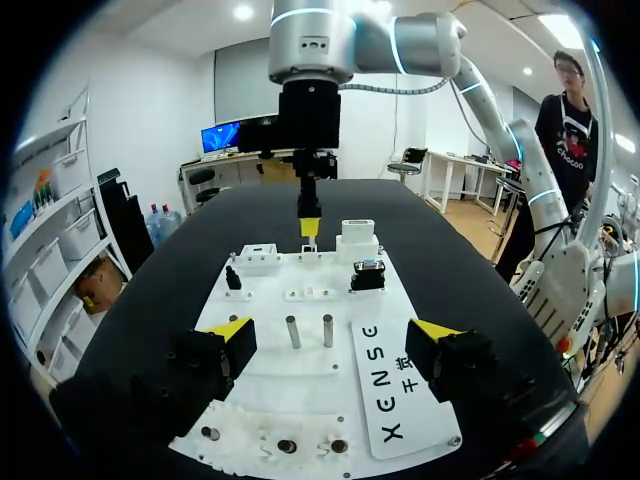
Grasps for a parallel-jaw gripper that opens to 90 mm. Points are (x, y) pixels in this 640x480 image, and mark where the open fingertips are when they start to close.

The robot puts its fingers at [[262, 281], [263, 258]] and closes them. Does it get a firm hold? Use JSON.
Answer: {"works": false, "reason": "finger_hits_object"}

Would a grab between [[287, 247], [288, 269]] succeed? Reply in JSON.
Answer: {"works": false, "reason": "misses"}

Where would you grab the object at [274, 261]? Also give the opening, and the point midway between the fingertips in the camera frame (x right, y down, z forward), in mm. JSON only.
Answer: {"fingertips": [[236, 263], [282, 261]], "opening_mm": 73, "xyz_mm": [-106, 27, 301]}

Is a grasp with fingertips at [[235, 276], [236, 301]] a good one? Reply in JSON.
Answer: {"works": true}

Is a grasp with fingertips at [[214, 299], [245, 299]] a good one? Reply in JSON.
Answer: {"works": false, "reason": "misses"}

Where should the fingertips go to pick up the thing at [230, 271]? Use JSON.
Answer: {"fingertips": [[220, 293], [251, 281]]}

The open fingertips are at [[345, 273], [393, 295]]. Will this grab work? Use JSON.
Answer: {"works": true}

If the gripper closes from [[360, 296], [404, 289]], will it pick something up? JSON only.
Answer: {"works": false, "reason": "slips"}

